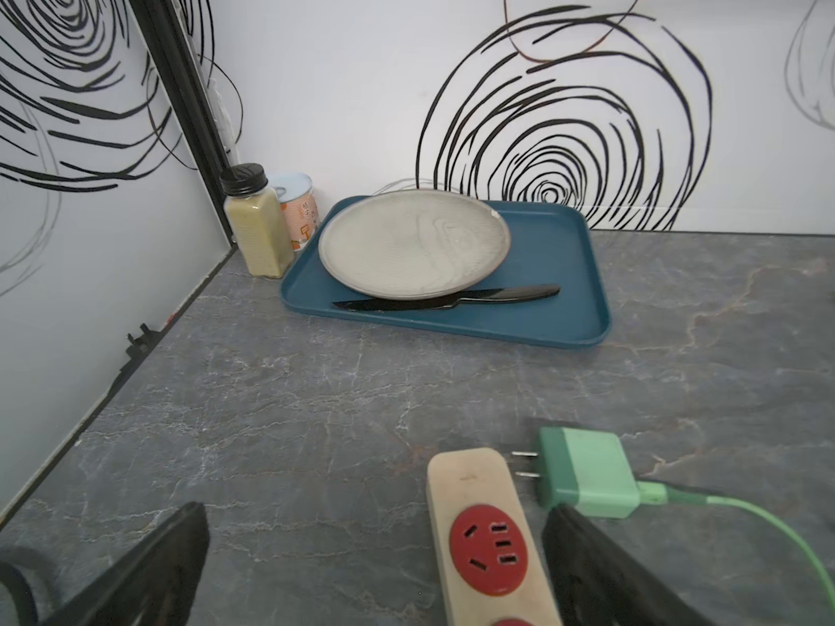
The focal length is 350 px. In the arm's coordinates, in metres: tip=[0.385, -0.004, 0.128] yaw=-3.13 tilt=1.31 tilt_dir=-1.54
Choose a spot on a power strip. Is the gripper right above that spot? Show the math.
Power strip: pixel (486, 547)
Going straight down, the gripper lands at: (397, 617)
Offset right in the image ≈ 0.045 m
Offset up in the image ≈ 0.019 m
Image right, in the arm's axes = (cos(yaw), sin(yaw)) = (cos(-3.13), sin(-3.13)) = (-1.000, -0.012)
Image up, in the arm's axes = (-sin(yaw), cos(yaw)) = (0.012, -1.000)
Move = offset right × image right + offset up × image up = 0.045 × (-1.000, -0.012) + 0.019 × (0.012, -1.000) = (-0.045, -0.020) m
Goal = tip + move = (0.385, -0.004) + (-0.045, -0.020) = (0.340, -0.024) m
Length of the move = √((-0.045)² + (-0.020)²) = 0.049 m
Lined up (within 0.02 m)? 0.049 ≥ 0.02, so no
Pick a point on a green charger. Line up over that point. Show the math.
Green charger: pixel (584, 472)
Going straight down, the gripper lands at: (397, 617)
Offset right in the image ≈ 0.108 m
Offset up in the image ≈ 0.053 m
Image right, in the arm's axes = (cos(yaw), sin(yaw)) = (cos(-3.13), sin(-3.13)) = (-1.000, -0.012)
Image up, in the arm's axes = (-sin(yaw), cos(yaw)) = (0.012, -1.000)
Move = offset right × image right + offset up × image up = 0.108 × (-1.000, -0.012) + 0.053 × (0.012, -1.000) = (-0.107, -0.054) m
Goal = tip + move = (0.385, -0.004) + (-0.107, -0.054) = (0.278, -0.058) m
Length of the move = √((-0.107)² + (-0.054)²) = 0.120 m
Lined up already (within 0.02 m)? 0.120 ≥ 0.02, so no
